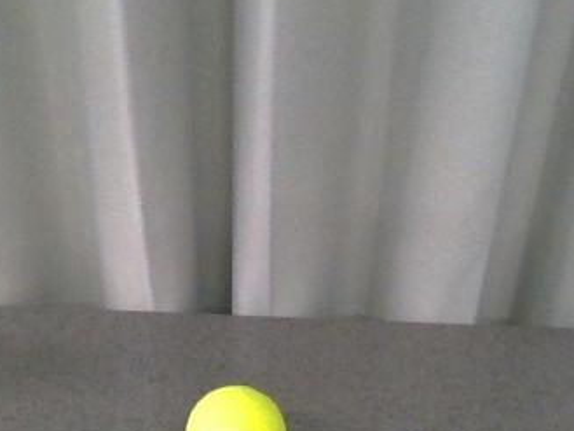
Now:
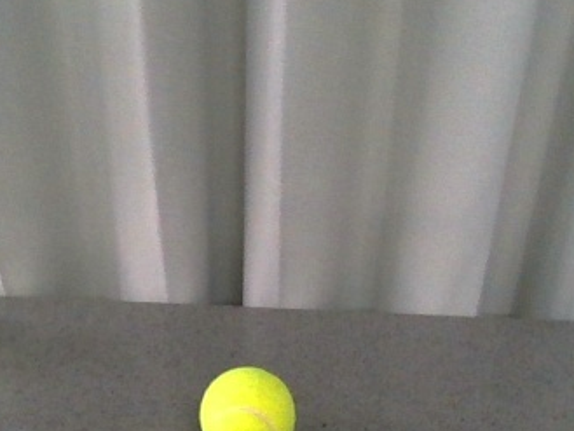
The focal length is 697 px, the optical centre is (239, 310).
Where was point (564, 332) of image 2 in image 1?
[565, 340]
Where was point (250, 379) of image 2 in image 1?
[239, 398]
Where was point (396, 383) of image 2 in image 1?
[392, 397]
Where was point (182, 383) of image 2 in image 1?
[167, 398]
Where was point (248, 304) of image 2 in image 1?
[237, 312]
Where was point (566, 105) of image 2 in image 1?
[568, 105]
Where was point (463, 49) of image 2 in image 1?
[461, 47]
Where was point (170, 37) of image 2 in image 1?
[152, 34]
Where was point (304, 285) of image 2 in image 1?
[295, 292]
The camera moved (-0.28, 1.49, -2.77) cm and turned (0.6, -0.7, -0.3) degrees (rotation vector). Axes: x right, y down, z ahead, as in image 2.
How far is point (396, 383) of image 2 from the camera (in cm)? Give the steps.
Match in image 1: (392, 397)
Lens distortion: small
Without the rotation = (392, 397) rotated by (-0.6, 0.7, 0.3) degrees = (401, 405)
Disparity in y = 405 - 383 = 22 px
Pixels from centre = 405 - 310 = 95 px
Depth = (focal length * move down - pixels from centre * move ahead) / disparity = (697 * 1.49 - 95 * (-2.77)) / 22 = (1038.53 - (-263.15)) / 22 = 1301.68 / 22 = 59.2 cm
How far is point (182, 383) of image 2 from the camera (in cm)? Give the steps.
Match in image 1: (167, 398)
Lens distortion: small
Without the rotation = (167, 398) rotated by (-0.6, 0.7, 0.3) degrees = (175, 405)
Disparity in y = 405 - 383 = 22 px
Pixels from centre = 405 - 310 = 95 px
Depth = (focal length * move down - pixels from centre * move ahead) / disparity = (697 * 1.49 - 95 * (-2.77)) / 22 = (1038.53 - (-263.15)) / 22 = 1301.68 / 22 = 59.2 cm
